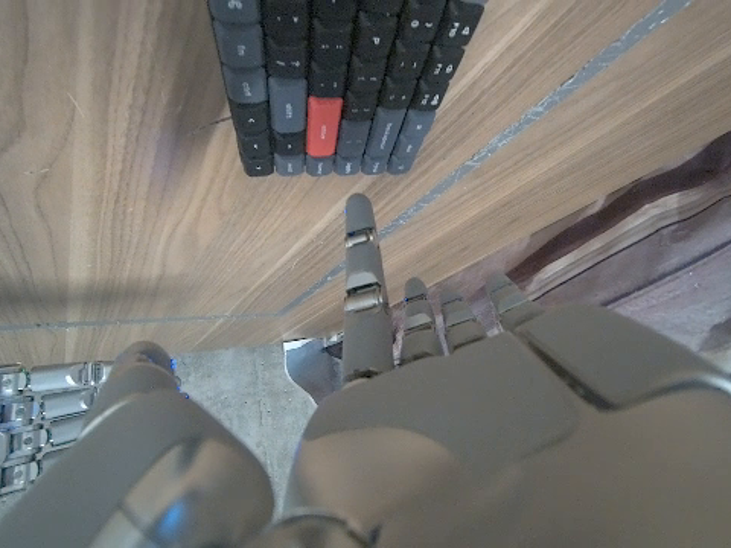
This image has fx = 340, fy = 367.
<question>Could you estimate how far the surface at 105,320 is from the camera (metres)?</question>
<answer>The z-distance from the camera to the surface at 105,320 is 0.451 m.</answer>
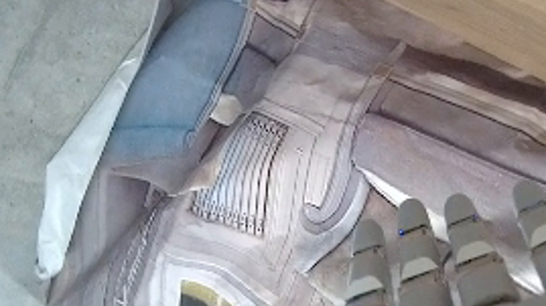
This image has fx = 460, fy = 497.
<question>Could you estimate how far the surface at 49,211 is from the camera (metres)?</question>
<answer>The z-distance from the camera to the surface at 49,211 is 1.046 m.</answer>
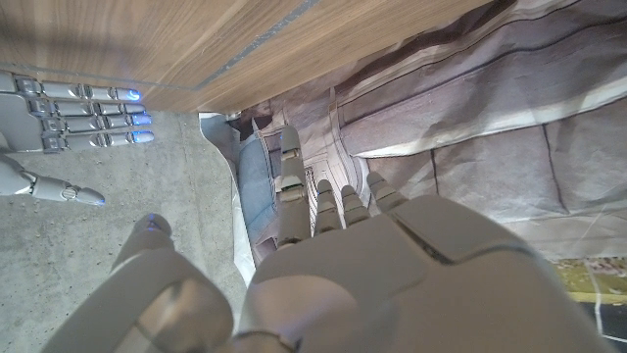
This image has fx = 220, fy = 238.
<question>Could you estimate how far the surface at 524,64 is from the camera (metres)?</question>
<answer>The z-distance from the camera to the surface at 524,64 is 0.370 m.</answer>
